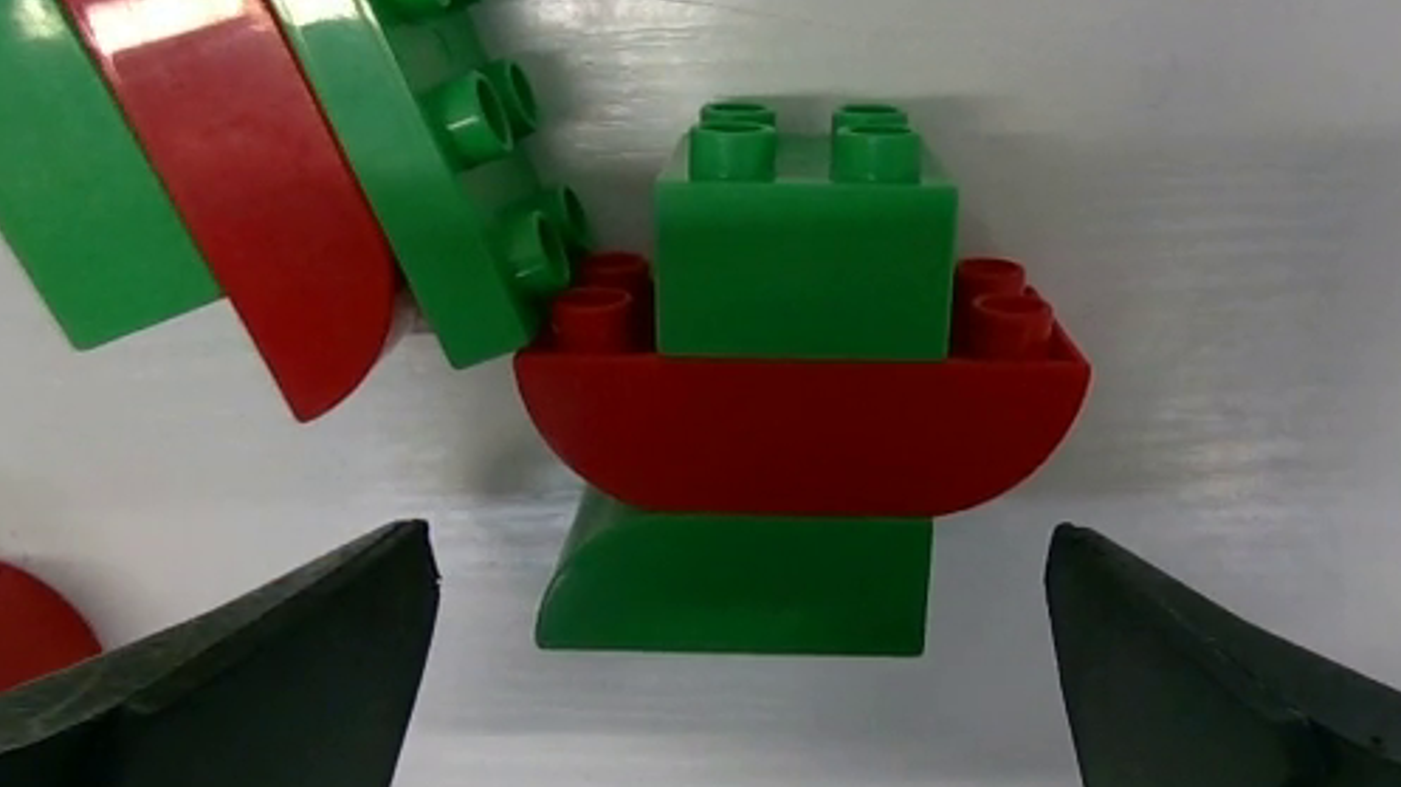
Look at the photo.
From where the picture was taken, the larger green brick at [801, 243] is about 11.5 cm away.
The distance of the tiny green brick at [646, 582] from the larger green brick at [801, 243] is about 4.5 cm.
Looking through the camera, the tiny green brick at [646, 582] is about 13.1 cm away.
